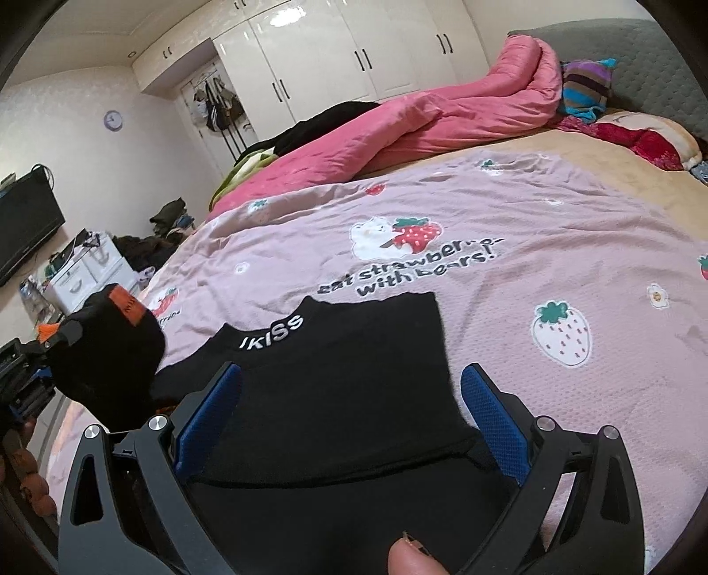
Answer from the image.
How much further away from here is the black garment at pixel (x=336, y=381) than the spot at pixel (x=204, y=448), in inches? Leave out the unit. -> 6.6
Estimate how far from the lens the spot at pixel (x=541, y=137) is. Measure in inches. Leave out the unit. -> 26.2
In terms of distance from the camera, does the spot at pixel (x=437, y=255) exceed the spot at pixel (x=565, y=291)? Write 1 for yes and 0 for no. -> 1
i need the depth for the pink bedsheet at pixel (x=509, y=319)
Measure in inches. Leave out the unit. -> 9.0
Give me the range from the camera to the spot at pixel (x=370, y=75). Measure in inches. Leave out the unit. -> 73.7
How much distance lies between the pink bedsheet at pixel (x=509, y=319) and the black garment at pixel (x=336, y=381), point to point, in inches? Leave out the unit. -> 6.8
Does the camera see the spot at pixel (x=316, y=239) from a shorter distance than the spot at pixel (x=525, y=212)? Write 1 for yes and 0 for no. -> 0
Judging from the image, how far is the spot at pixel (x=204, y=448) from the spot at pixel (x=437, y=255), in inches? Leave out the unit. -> 12.9
